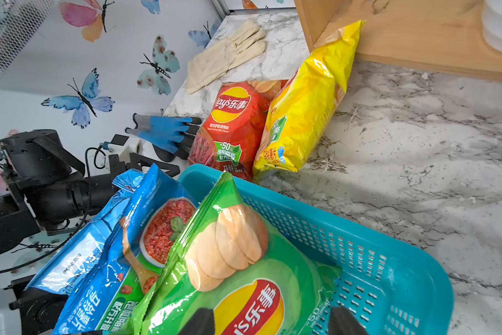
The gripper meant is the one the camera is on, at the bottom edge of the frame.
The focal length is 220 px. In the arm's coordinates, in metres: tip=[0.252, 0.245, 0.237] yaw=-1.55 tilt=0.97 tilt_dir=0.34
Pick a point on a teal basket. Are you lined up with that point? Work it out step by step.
Teal basket: pixel (395, 291)
Spot straight below the gripper: (340, 314)
Gap right in the image ~ 0.064 m
Gap up in the image ~ 0.023 m
Image right, in the arm's axes = (cos(yaw), sin(yaw)) = (cos(-1.55), sin(-1.55)) = (0.021, -1.000)
Image up, in the arm's axes = (-sin(yaw), cos(yaw)) = (1.000, 0.021)
Move = gap right * image right + gap up * image up = 0.064 * (0.021, -1.000) + 0.023 * (1.000, 0.021) = (0.024, -0.064) m
Goal = tip + move = (0.252, 0.245) + (0.024, -0.064) = (0.276, 0.181) m
Distance to move = sqrt(0.024**2 + (-0.064)**2) = 0.068 m
Lined up (within 0.02 m)? 0.068 >= 0.02, so no
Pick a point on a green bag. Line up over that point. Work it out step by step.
Green bag: pixel (235, 269)
Spot straight below the gripper: (340, 314)
Gap right in the image ~ -0.050 m
Gap up in the image ~ 0.030 m
Image right, in the arm's axes = (cos(yaw), sin(yaw)) = (cos(-1.55), sin(-1.55)) = (0.021, -1.000)
Image up, in the arm's axes = (-sin(yaw), cos(yaw)) = (1.000, 0.021)
Move = gap right * image right + gap up * image up = -0.050 * (0.021, -1.000) + 0.030 * (1.000, 0.021) = (0.029, 0.051) m
Goal = tip + move = (0.252, 0.245) + (0.029, 0.051) = (0.281, 0.296) m
Distance to move = sqrt(0.029**2 + 0.051**2) = 0.059 m
Lined up to begin with (within 0.02 m)? 0.059 >= 0.02, so no
